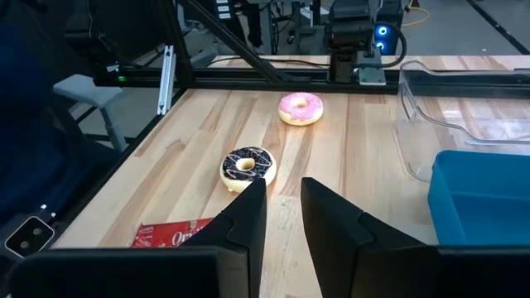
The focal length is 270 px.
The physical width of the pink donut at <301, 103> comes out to 7.8 cm.
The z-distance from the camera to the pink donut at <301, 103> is 50.6 cm.
